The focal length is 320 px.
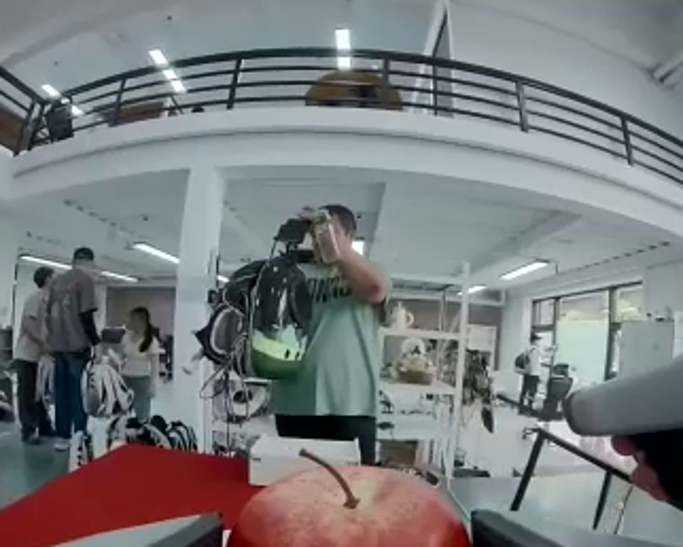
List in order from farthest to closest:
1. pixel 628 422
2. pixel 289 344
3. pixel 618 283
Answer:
pixel 618 283
pixel 289 344
pixel 628 422

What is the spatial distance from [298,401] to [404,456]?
1801 millimetres

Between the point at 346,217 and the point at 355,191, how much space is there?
2214 mm

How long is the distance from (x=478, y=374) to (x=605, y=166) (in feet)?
7.976

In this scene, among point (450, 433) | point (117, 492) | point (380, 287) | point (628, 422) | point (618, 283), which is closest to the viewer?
point (628, 422)

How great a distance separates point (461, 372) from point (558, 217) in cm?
220.5

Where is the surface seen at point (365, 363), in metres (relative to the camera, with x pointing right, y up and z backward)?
(0.092, -0.338, -1.170)

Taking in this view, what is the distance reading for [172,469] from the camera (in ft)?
2.020

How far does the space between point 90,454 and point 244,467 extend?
1606 millimetres

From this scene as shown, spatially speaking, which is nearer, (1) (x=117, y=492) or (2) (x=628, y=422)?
(2) (x=628, y=422)

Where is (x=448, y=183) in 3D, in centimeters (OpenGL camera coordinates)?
(86.0, 76.1, -260.4)

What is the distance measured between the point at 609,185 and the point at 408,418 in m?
2.861

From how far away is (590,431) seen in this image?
0.116m

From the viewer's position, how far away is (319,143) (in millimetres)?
2541

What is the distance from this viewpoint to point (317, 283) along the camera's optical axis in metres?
1.250

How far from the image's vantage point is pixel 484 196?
273.7 cm

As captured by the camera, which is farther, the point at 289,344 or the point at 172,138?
the point at 172,138

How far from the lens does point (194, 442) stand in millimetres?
2063

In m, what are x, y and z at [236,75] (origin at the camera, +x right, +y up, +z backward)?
(-0.971, 1.910, -2.900)

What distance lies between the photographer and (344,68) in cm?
294.4

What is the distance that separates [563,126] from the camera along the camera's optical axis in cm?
279.9

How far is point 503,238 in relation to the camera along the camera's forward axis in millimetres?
4233

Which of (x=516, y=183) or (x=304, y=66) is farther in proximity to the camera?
(x=304, y=66)
